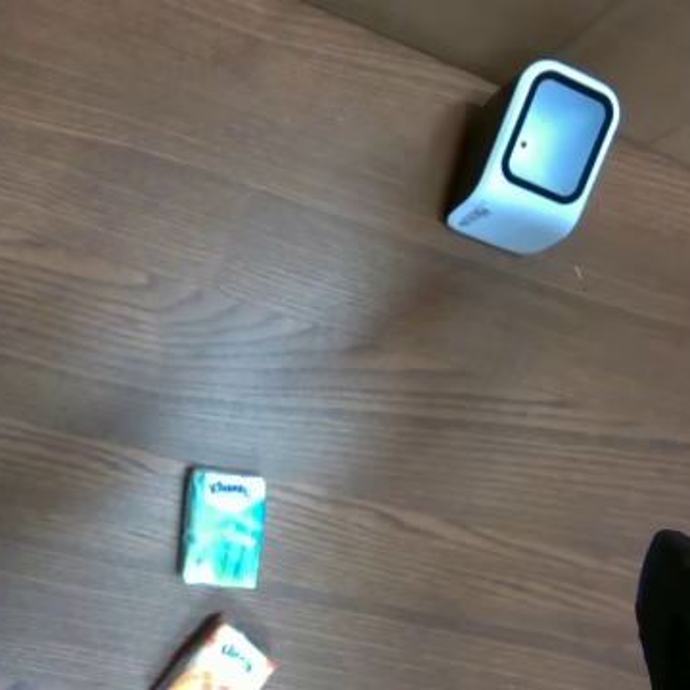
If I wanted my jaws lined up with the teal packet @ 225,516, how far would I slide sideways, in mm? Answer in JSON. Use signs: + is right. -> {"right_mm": -40}
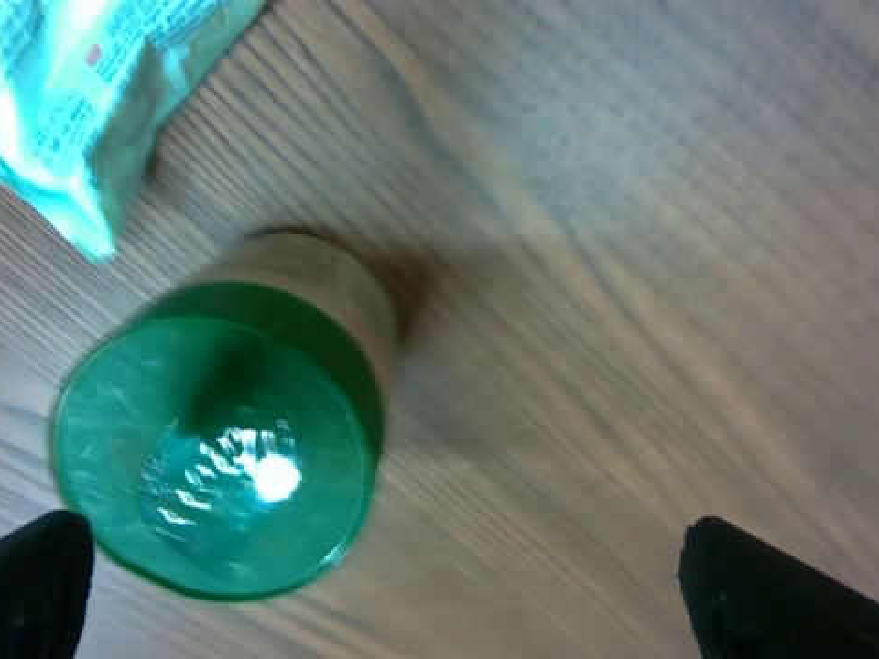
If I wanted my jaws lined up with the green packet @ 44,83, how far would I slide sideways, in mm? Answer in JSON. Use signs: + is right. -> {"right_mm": -90}
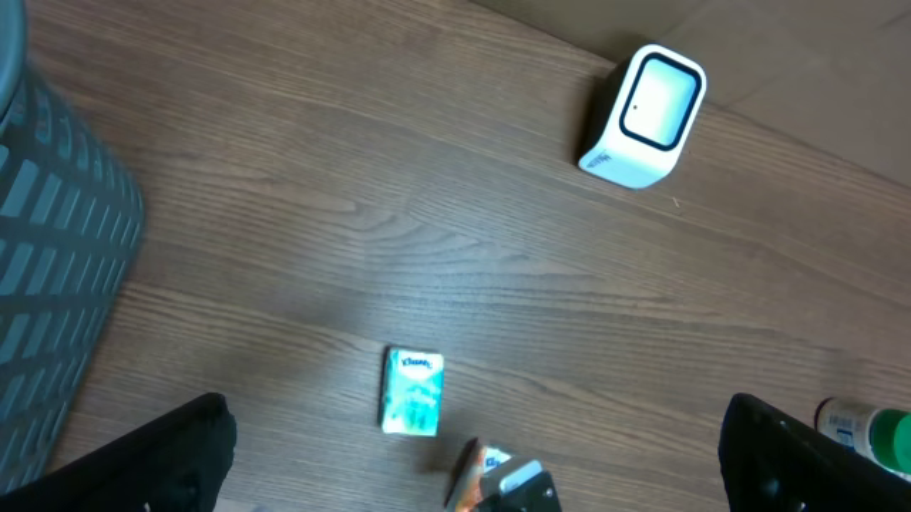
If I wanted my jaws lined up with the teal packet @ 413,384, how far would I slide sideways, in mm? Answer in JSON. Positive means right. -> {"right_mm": -40}
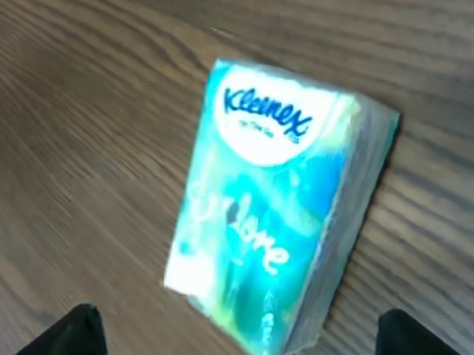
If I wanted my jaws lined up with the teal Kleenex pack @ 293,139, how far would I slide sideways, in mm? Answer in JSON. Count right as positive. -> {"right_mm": 10}
